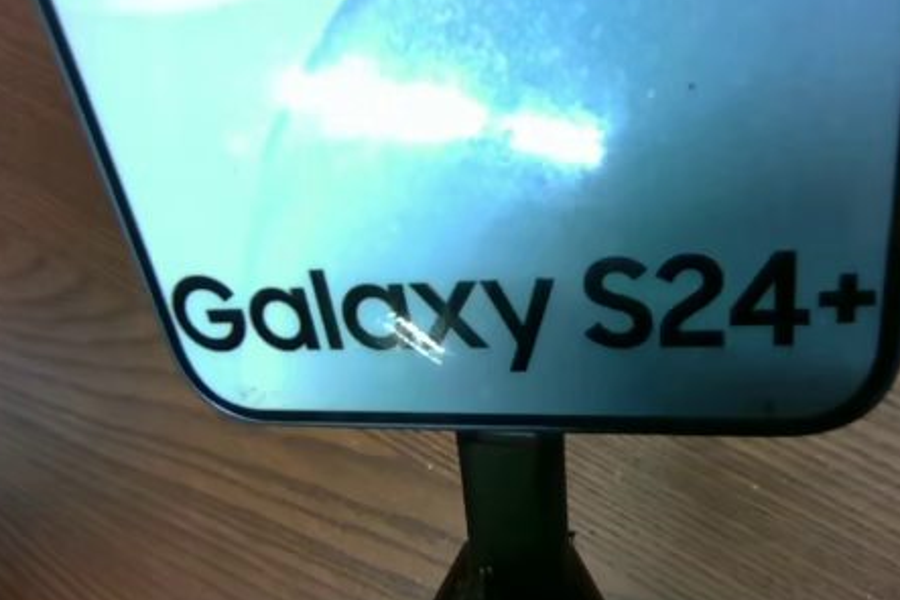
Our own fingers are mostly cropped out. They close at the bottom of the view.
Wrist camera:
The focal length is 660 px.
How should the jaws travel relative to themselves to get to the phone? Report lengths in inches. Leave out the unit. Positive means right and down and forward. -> -0.1, -2.3, -0.7
